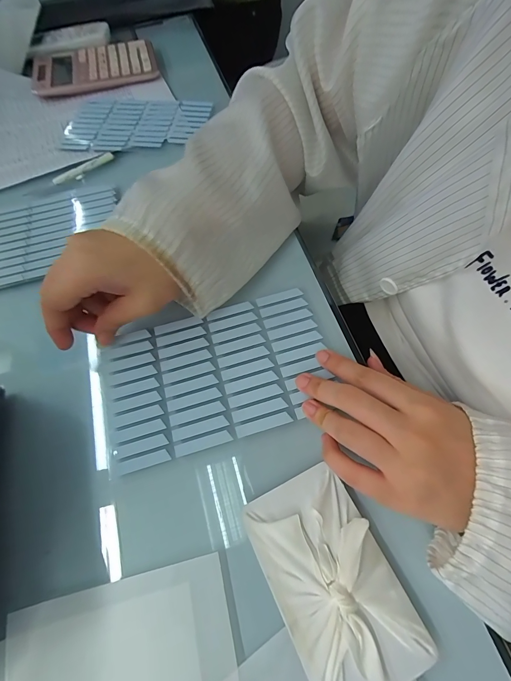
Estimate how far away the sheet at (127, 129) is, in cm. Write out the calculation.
Opposite edges: (66, 126), (202, 125)
Real size ≈ 18.3 cm
Size in the image = √((202 − 66)² + (126 − 125)²) = 136 px
Focal length ≈ 320 px
Distance from the camera = focal length × real size / size in the image = 320 × 18.3 / 136 = 43.1 cm
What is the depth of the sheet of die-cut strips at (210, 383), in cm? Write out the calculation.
Opposite edges: (102, 414), (324, 345)
Real size ≈ 19.0 cm
Size in the image = √((324 − 102)² + (414 − 345)²) = 232 px
Distance from the camera = focal length × real size / size in the image = 320 × 19.0 / 232 = 26.2 cm
